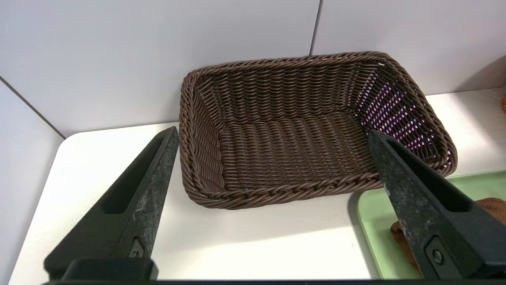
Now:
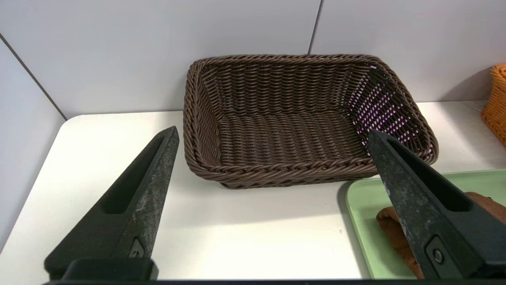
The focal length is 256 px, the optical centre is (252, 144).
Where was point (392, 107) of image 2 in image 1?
[403, 108]
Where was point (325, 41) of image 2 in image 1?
[327, 39]
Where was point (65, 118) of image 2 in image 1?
[63, 137]
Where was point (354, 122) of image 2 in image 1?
[362, 124]
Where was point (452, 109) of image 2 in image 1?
[469, 100]
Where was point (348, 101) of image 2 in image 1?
[355, 101]
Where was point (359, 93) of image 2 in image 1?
[366, 92]
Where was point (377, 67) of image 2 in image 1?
[385, 64]
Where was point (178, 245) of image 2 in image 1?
[184, 268]
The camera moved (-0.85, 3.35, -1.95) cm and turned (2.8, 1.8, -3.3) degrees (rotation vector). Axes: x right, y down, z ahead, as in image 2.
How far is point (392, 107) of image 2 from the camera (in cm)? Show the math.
Match in image 1: (403, 108)
Lens distortion: small
With the camera's turn undone = (403, 108) rotated by (-2.8, -1.8, 3.3) degrees = (393, 130)
Shift in y = 130 − 107 = 23 px
Pixels from centre = 130 − 144 = -14 px
Depth = (focal length × move down − pixels from centre × move ahead) ÷ shift = (256 × 3.35 − (-14) × (-1.95)) ÷ 23 = (857.6 − 27.3) ÷ 23 = 830.3 ÷ 23 = 36.1 cm
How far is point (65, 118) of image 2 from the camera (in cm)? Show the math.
Match in image 1: (63, 137)
Lens distortion: small
With the camera's turn undone = (63, 137) rotated by (-2.8, -1.8, 3.3) degrees = (51, 138)
Shift in y = 138 − 118 = 20 px
Pixels from centre = 138 − 144 = -6 px
Depth = (focal length × move down − pixels from centre × move ahead) ÷ shift = (256 × 3.35 − (-6) × (-1.95)) ÷ 20 = (857.6 − 11.7) ÷ 20 = 845.9 ÷ 20 = 42.3 cm
